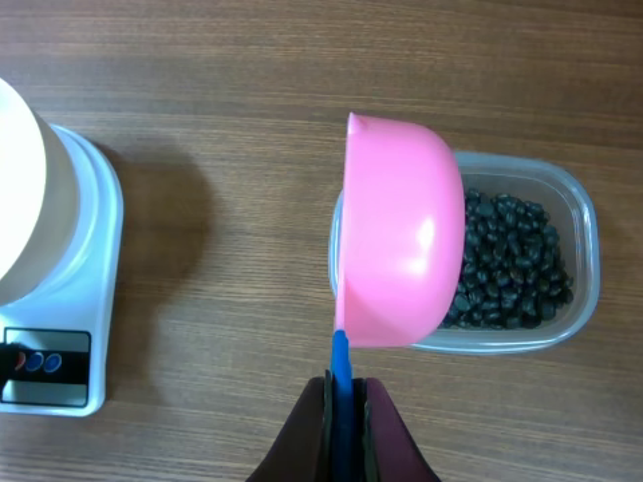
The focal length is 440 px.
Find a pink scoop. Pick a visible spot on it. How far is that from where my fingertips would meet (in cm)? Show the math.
Where the fingertips would meet: pixel (345, 399), depth: about 9.5 cm
Pink scoop: pixel (402, 192), depth: about 10.6 cm
Forward = object depth - fingertip depth = 10.6 - 9.5 = 1.1 cm
Right of the fingertips: about 1.4 cm
Down from the fingertips: about -4.7 cm
Total distance = sqrt(forward^2 + right^2 + down^2) = sqrt(1.1^2 + 1.4^2 + (-4.7)^2) = 5.0 cm
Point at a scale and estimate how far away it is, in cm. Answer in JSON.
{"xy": [54, 320], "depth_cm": 31.6}
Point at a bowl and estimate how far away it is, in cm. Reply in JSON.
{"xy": [536, 181], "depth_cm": 27.9}
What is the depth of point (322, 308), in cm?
33.4
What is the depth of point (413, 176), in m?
0.108
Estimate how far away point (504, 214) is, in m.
0.293
